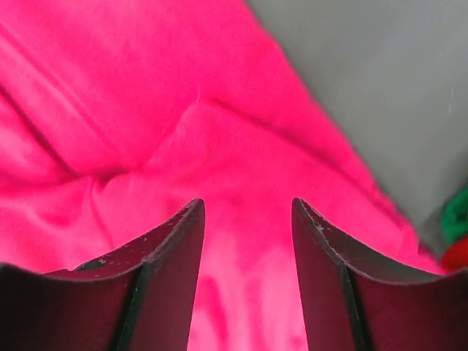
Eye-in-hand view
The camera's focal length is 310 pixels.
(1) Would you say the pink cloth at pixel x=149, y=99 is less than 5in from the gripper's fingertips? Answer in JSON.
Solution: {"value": true}
